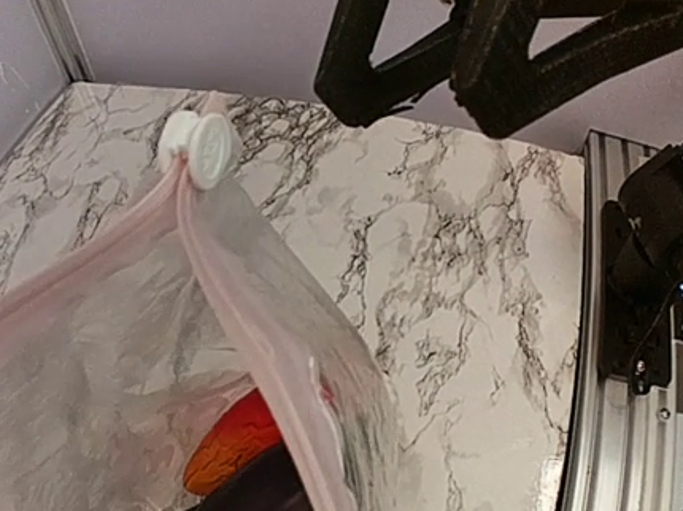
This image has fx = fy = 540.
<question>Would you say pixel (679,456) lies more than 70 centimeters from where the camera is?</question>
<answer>No.</answer>
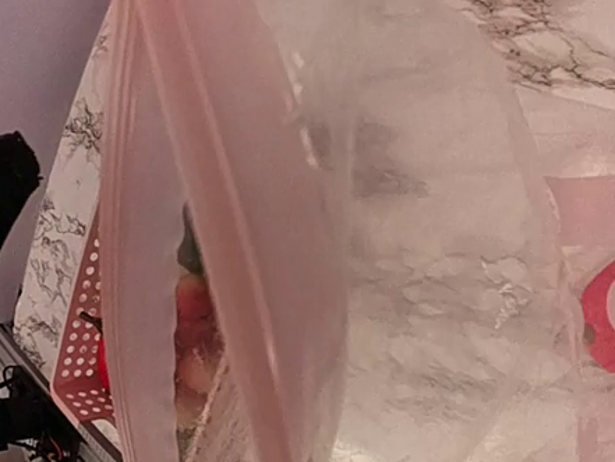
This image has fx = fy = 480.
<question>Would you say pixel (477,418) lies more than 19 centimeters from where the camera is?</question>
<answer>Yes.</answer>
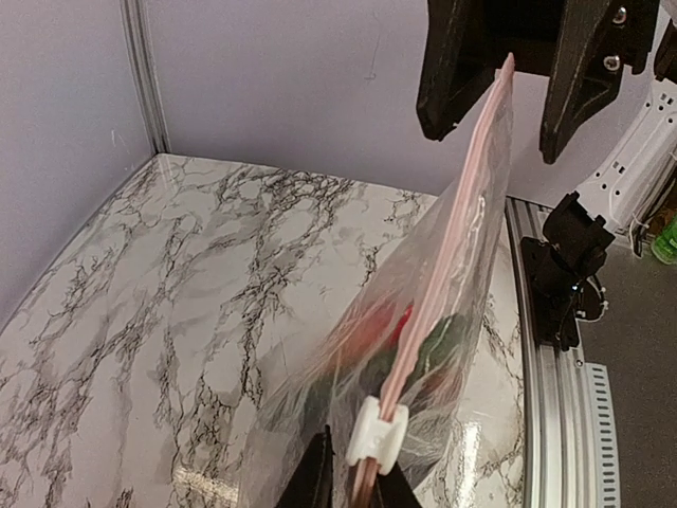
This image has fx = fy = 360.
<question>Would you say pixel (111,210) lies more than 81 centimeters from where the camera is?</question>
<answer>No.</answer>
